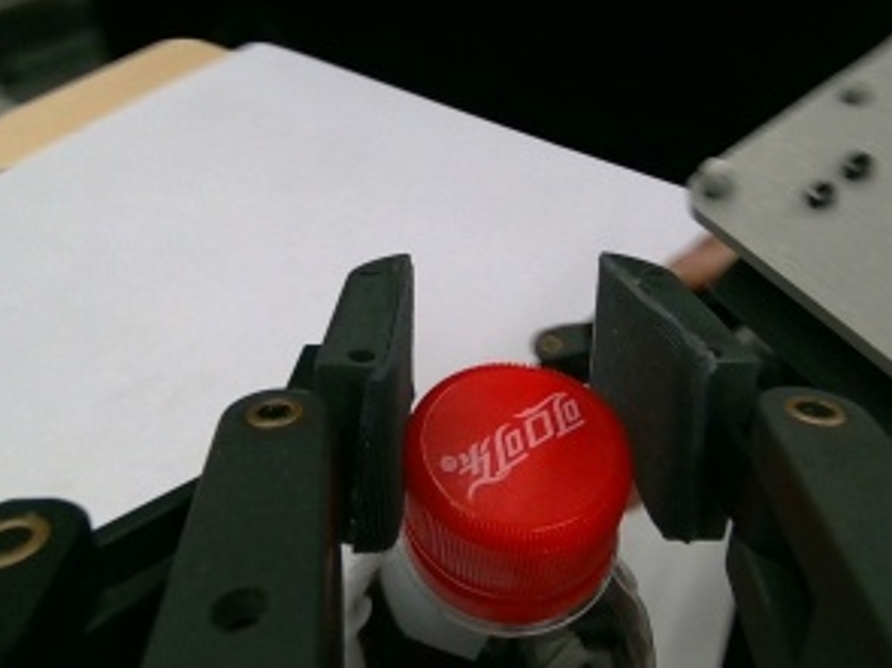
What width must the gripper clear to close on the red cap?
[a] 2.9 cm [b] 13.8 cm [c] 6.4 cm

[a]

